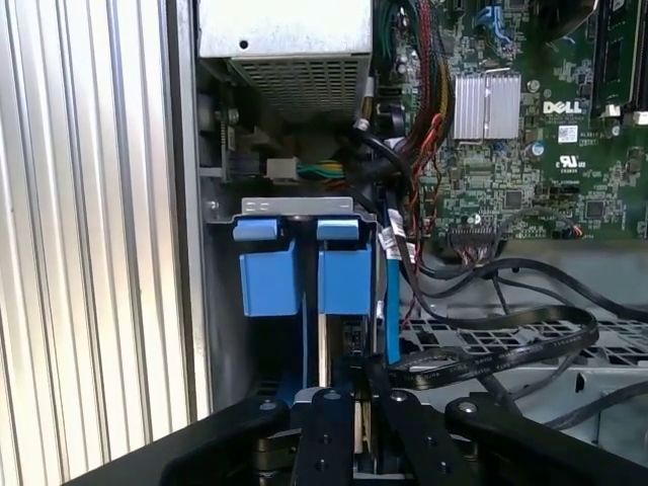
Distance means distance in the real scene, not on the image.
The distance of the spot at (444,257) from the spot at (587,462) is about 23.1 cm.
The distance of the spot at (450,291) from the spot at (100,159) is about 29.2 cm.
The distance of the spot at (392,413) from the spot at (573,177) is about 26.5 cm.
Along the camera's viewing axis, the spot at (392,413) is 9.9 cm out.
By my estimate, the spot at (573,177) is 28.6 cm from the camera.
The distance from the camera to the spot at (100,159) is 31.4 cm.
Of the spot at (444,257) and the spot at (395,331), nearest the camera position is the spot at (395,331).
